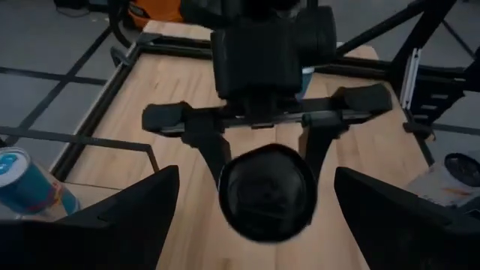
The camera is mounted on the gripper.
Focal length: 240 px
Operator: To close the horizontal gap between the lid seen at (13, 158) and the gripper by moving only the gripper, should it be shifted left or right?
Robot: left
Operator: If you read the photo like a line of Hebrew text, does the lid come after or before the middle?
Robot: after
